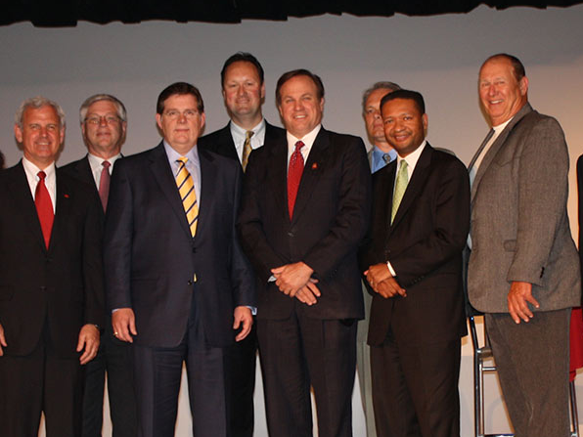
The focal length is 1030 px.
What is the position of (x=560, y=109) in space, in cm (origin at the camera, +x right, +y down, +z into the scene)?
(165, -67, 644)

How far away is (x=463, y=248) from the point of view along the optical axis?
409 cm

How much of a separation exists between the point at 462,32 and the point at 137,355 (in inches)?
134

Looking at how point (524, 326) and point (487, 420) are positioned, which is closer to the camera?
point (524, 326)

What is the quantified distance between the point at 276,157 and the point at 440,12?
2362 millimetres

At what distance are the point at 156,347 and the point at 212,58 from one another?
9.45ft

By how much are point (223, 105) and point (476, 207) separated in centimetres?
262

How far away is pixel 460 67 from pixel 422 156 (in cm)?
246

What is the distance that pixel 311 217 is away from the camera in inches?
162

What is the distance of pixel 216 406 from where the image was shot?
4065mm

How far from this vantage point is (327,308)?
402 centimetres

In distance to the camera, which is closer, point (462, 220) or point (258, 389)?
point (462, 220)

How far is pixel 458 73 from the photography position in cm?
644

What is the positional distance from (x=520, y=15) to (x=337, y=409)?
3417 mm

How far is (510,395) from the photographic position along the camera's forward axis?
411 cm

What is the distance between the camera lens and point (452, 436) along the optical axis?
13.0ft

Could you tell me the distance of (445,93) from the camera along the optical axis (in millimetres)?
6422

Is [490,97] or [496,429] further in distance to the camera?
[496,429]

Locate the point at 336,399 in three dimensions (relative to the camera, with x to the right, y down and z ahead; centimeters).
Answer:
(18, 71, 403)

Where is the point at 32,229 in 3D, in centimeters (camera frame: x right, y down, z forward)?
(-103, 4, 402)

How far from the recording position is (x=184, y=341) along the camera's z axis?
160 inches
